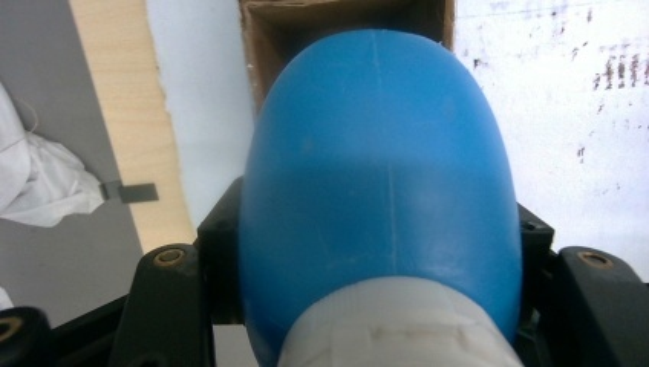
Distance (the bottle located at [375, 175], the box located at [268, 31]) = 16.2 centimetres
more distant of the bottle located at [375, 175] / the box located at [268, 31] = The box
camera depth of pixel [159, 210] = 37.6 centimetres
